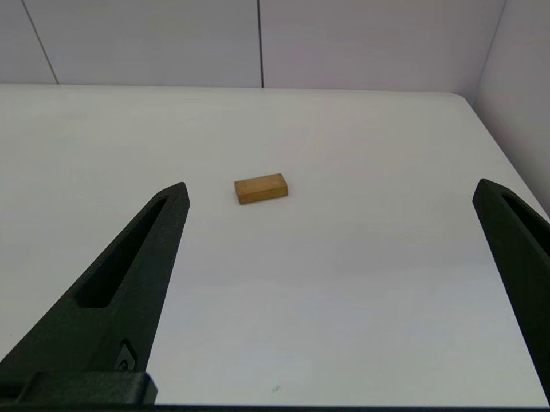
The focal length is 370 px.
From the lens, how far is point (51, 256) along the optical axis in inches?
14.76

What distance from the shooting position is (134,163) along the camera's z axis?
509mm

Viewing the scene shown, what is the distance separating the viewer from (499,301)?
0.352 m

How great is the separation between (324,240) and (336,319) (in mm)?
99

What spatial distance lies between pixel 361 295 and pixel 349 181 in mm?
179

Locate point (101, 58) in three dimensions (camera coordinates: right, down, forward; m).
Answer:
(-0.320, -0.274, 0.661)

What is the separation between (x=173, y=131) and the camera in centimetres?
57.5

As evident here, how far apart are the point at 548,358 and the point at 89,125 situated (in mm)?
651

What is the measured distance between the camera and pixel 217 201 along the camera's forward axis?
452 mm

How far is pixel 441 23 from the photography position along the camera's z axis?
60.4cm

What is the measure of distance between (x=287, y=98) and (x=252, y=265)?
1.287 feet

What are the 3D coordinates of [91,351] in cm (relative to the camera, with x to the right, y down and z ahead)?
(-3.4, 2.7, 6.5)

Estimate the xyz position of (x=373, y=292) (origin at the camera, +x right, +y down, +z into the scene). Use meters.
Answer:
(0.095, 0.084, 0.356)

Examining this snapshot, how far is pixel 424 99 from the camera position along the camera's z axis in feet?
2.238

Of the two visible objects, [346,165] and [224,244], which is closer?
[224,244]

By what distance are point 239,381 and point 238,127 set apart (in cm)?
39.8

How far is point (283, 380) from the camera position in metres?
0.286

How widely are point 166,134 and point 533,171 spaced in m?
0.543

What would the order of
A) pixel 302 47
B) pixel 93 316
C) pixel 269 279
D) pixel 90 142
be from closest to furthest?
pixel 93 316, pixel 269 279, pixel 90 142, pixel 302 47

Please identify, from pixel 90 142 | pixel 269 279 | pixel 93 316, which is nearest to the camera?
pixel 93 316

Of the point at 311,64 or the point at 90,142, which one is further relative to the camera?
the point at 311,64

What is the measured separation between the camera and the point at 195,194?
0.463 metres

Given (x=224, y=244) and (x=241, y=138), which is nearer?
(x=224, y=244)
